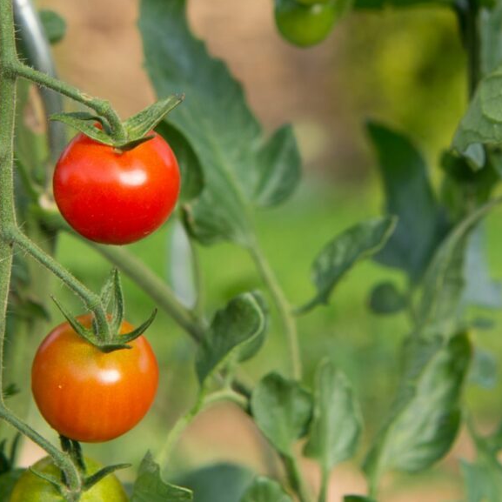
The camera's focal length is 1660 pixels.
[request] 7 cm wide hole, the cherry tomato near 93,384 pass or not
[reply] yes
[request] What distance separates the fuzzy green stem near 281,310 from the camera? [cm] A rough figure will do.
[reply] The camera is 53 cm from the fuzzy green stem near 281,310.
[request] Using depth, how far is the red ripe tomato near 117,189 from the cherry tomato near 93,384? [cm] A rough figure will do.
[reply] Roughly 5 cm in a straight line.
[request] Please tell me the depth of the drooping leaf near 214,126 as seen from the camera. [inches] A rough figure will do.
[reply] Close to 22 in.
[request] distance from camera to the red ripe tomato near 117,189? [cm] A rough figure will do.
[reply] I'd estimate 38 cm.
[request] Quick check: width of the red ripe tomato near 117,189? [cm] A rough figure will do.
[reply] Best guess: 3 cm.
